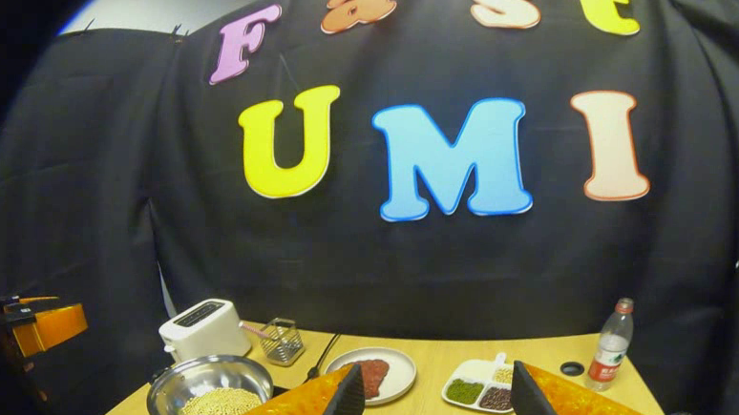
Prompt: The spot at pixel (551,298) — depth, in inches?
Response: The spot at pixel (551,298) sits 23.9 inches from the camera.

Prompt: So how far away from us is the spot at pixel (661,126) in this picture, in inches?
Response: From the viewpoint of this photo, the spot at pixel (661,126) is 18.2 inches away.

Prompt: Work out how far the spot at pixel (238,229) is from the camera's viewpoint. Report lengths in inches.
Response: The picture puts the spot at pixel (238,229) at a depth of 34.8 inches.

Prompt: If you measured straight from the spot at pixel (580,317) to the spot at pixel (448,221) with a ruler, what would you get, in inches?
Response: The distance separating the spot at pixel (580,317) and the spot at pixel (448,221) is roughly 17.4 inches.

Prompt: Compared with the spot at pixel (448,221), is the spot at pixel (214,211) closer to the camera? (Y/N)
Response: N

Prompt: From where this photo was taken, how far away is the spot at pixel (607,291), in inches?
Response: Seen from the camera, the spot at pixel (607,291) lies at a depth of 21.6 inches.

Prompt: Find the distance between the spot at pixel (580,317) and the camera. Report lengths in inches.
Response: The spot at pixel (580,317) lies at roughly 22.7 inches from the camera.

